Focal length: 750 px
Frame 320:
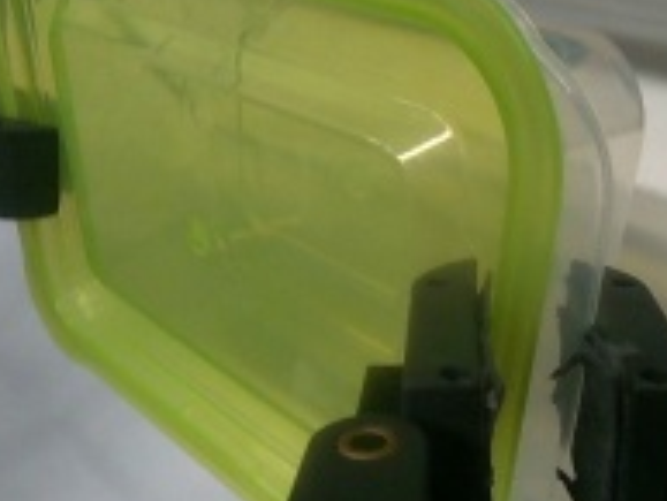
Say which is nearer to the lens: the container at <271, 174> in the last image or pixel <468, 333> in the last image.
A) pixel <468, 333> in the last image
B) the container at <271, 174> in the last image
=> A
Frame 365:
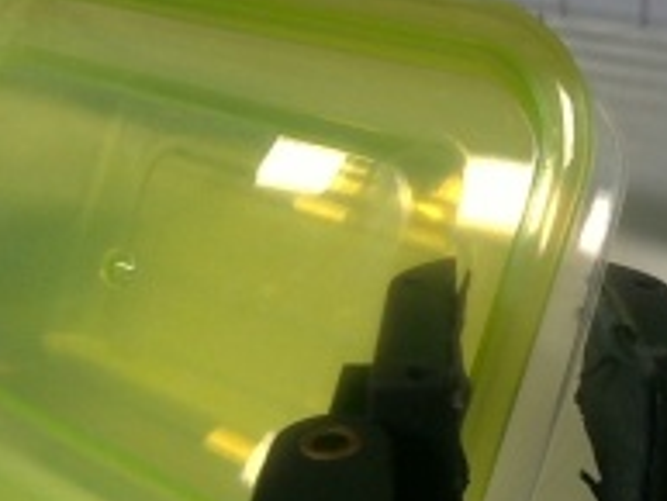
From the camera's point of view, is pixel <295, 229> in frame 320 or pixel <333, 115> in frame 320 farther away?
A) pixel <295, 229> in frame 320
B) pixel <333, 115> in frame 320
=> A
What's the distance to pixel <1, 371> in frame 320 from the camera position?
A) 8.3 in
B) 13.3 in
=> B
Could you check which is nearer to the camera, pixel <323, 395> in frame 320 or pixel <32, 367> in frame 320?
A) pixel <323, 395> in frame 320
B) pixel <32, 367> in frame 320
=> A
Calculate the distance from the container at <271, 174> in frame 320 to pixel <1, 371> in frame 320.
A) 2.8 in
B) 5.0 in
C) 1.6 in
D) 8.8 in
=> D
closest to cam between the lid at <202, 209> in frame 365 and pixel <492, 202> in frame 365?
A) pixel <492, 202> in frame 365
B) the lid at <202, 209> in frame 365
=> A
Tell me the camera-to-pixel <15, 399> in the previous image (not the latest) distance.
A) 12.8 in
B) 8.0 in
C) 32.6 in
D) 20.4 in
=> A
